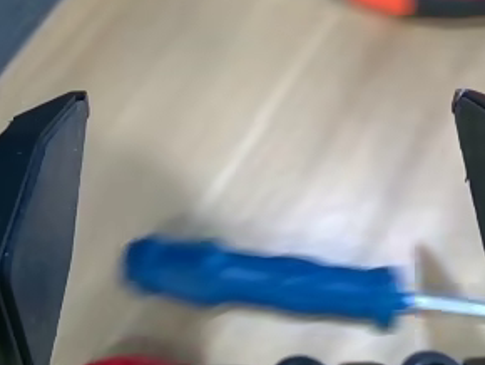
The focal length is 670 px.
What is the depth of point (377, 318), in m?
0.211
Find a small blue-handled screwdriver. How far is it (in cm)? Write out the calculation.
Position in the image: (199, 272)
Opposite edges: (313, 315), (321, 264)
Span in the image = sqrt((321 - 313)**2 + (315 - 264)**2) = 52 px
True span ~ 1.6 cm
Depth = focal length * true span / span in the image = 670 * 1.6 / 52 = 20.6 cm
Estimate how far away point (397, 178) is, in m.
0.240
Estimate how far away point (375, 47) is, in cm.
26.1
